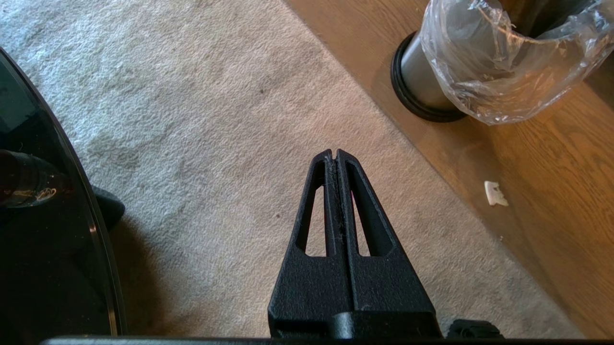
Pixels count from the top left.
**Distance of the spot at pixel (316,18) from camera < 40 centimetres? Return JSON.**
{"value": false}

